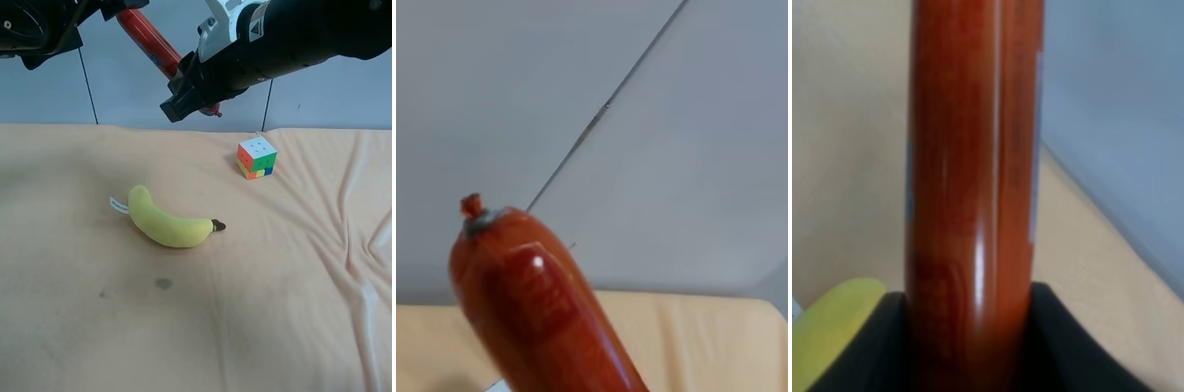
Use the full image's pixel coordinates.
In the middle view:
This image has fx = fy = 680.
Operator: Given the gripper's current pointing direction, how far ahead of the fingertips is the stick located at (559,338)?
Robot: 2.6cm
